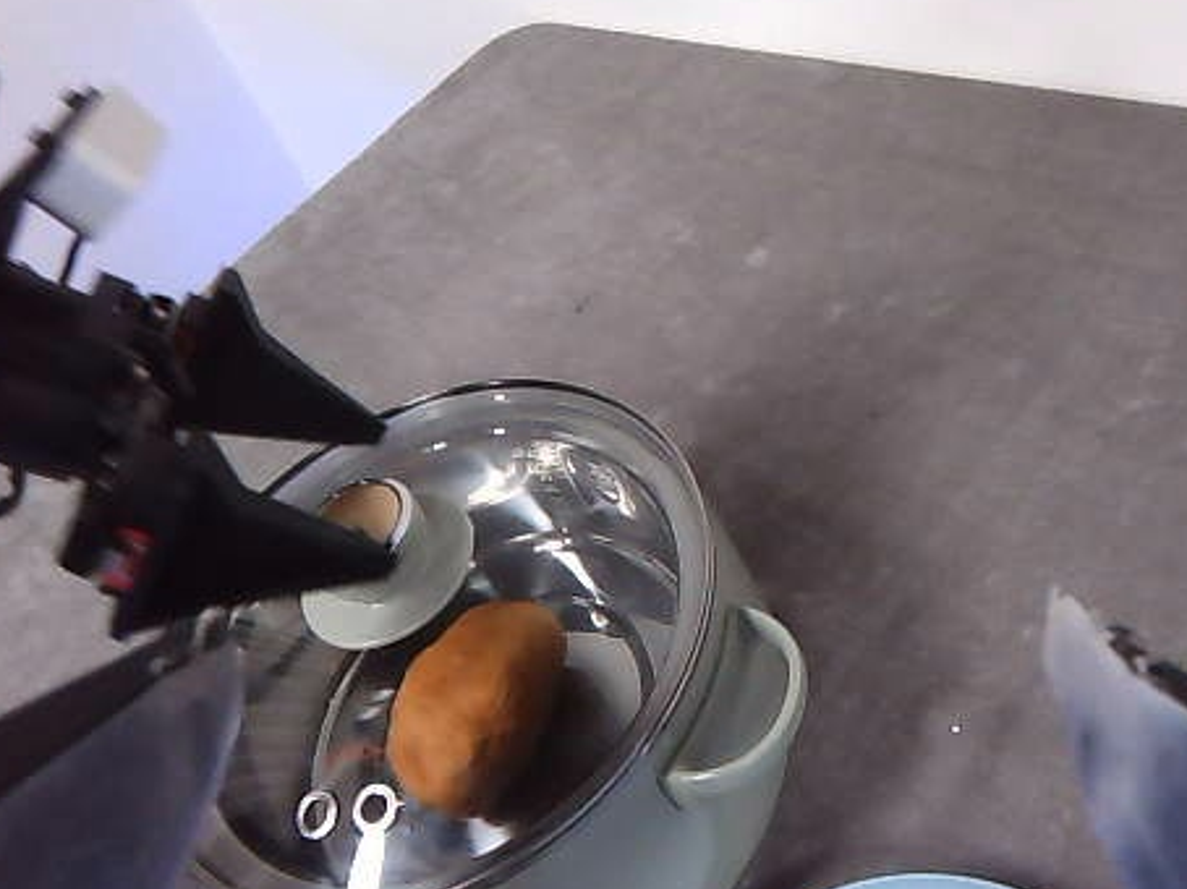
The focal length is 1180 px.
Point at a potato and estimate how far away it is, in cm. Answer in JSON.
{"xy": [474, 696], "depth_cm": 47.4}
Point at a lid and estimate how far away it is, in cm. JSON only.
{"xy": [573, 492], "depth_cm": 53.5}
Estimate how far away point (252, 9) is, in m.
1.408
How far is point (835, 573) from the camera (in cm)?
58.0
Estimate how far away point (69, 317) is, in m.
0.344
